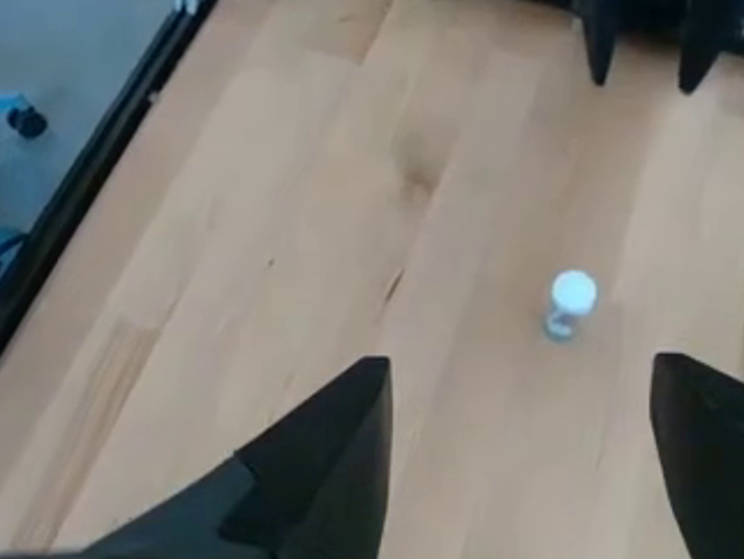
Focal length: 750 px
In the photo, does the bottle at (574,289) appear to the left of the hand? No
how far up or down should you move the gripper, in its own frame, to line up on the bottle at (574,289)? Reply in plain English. It's 12.1 cm down in the gripper's frame.
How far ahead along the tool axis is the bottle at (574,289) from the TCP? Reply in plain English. 32.6 cm or so.
